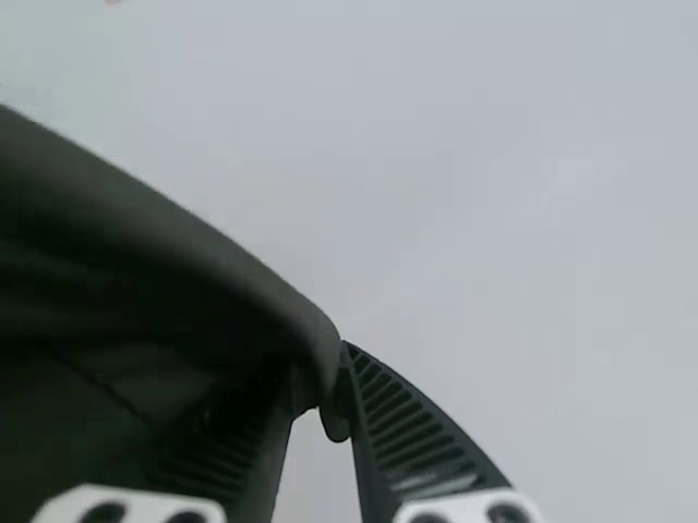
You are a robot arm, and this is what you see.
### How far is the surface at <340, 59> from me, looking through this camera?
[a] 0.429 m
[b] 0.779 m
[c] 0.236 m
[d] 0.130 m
a

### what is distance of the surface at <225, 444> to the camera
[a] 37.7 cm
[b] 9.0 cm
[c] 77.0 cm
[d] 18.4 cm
b

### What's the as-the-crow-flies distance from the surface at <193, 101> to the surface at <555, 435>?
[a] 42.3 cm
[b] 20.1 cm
a

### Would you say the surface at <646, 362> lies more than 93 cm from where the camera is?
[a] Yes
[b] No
b

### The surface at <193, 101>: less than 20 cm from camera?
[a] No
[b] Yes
a

